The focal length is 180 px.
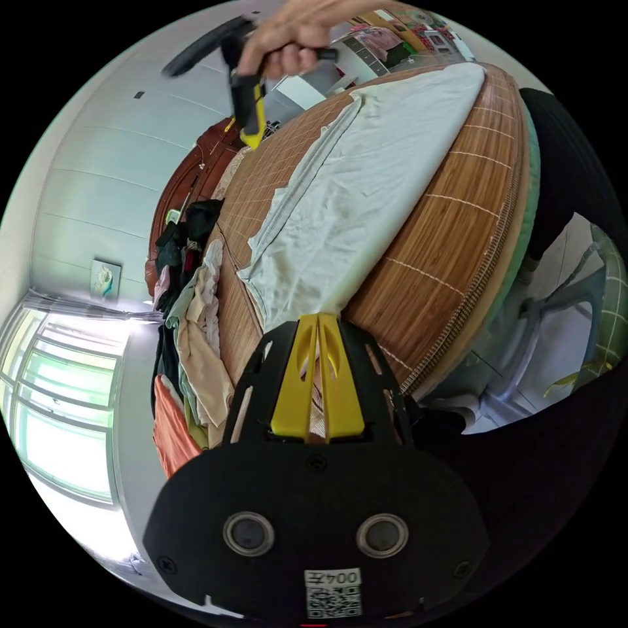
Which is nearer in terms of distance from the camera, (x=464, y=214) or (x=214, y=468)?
(x=214, y=468)

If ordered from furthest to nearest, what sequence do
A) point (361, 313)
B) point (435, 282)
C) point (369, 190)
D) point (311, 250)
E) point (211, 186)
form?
point (211, 186)
point (311, 250)
point (369, 190)
point (361, 313)
point (435, 282)

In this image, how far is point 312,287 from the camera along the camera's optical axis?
0.203 metres

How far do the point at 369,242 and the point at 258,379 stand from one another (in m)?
0.133

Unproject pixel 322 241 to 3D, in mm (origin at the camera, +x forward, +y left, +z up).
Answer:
(218, -9, 97)

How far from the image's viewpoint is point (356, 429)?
6.0 centimetres

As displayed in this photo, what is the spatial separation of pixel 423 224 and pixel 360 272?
0.214ft

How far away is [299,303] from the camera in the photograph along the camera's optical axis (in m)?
0.208

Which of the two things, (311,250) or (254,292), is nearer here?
(311,250)

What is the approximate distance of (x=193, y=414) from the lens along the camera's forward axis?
348 mm

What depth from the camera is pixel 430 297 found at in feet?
0.365

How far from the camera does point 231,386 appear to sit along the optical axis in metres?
0.371

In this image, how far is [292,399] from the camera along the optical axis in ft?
0.231

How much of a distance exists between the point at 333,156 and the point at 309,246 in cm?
21.0

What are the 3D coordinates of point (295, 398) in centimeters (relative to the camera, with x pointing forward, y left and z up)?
(7.1, 0.8, -3.2)

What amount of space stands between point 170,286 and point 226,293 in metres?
0.892

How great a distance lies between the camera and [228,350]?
17.11 inches

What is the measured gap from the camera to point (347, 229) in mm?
189

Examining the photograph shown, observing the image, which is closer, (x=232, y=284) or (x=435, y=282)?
(x=435, y=282)

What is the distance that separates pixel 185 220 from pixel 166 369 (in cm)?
156.6

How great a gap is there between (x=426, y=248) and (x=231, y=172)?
6.424ft

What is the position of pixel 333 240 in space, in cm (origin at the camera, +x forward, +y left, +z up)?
(20.1, -2.1, 9.2)

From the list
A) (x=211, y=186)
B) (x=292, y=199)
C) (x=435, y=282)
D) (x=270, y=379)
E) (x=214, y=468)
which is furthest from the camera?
(x=211, y=186)
